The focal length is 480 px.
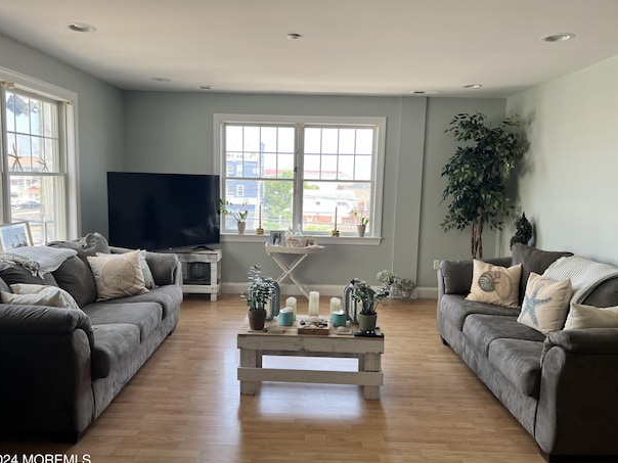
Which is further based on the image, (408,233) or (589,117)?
(408,233)

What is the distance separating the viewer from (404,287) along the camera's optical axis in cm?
567

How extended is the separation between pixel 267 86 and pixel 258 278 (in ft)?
8.67

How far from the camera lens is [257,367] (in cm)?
318

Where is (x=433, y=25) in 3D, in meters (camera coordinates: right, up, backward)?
(0.75, 1.24, -2.94)

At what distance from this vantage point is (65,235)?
446 cm

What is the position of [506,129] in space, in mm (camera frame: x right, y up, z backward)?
(2165, 1118, -5341)

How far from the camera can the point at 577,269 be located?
3.36 m

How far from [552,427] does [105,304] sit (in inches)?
119

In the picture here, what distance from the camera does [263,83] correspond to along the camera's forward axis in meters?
4.97

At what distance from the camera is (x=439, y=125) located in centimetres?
565

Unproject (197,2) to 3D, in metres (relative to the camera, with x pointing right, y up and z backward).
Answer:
(-0.60, 1.25, -2.65)

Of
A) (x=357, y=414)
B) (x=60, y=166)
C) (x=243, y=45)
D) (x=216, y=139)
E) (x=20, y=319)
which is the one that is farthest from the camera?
(x=216, y=139)

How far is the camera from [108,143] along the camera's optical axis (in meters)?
5.27

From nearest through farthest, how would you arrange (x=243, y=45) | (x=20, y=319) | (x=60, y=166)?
(x=20, y=319) < (x=243, y=45) < (x=60, y=166)

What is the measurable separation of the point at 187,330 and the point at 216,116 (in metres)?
2.59

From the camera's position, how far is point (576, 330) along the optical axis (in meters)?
2.39

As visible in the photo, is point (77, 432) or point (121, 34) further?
point (121, 34)

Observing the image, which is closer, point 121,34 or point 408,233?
point 121,34

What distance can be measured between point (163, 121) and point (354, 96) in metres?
2.25

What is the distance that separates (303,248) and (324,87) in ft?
5.71

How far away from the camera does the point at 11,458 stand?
2335 millimetres

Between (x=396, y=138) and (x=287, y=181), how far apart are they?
4.53 ft
